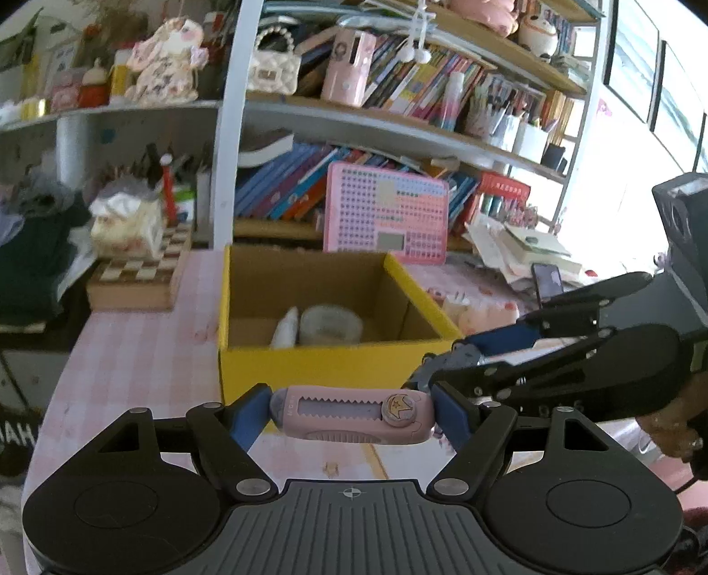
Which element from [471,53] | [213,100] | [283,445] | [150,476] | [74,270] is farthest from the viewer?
[471,53]

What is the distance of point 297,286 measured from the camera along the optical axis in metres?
0.484

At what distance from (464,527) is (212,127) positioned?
961 mm

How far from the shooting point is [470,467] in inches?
2.50

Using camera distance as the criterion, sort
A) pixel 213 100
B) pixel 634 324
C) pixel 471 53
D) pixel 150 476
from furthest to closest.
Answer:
pixel 471 53 → pixel 213 100 → pixel 634 324 → pixel 150 476

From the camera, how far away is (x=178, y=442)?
3.20 inches

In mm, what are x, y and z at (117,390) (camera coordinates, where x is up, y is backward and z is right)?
(-116, -309, -277)

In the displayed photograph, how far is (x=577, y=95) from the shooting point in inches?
29.55

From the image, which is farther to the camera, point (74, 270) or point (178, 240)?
point (178, 240)

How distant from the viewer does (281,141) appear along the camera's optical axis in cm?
64.5

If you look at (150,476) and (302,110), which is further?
(302,110)

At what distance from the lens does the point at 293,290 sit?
484mm

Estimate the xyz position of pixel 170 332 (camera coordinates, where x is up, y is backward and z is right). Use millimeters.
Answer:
(-61, -421, -259)

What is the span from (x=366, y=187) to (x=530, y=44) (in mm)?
603

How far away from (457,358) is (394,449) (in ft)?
0.589

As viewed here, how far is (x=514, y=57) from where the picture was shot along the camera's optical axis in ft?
2.185

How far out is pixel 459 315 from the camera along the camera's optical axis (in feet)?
1.834

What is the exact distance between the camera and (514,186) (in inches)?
37.15

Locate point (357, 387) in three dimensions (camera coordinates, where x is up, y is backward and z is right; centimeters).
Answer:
(-9.7, -31.8, 0.3)

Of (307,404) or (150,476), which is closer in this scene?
(150,476)

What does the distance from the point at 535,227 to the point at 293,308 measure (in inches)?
32.94

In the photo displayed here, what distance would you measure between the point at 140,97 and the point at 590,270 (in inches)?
59.87

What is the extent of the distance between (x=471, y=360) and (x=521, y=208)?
3.050ft
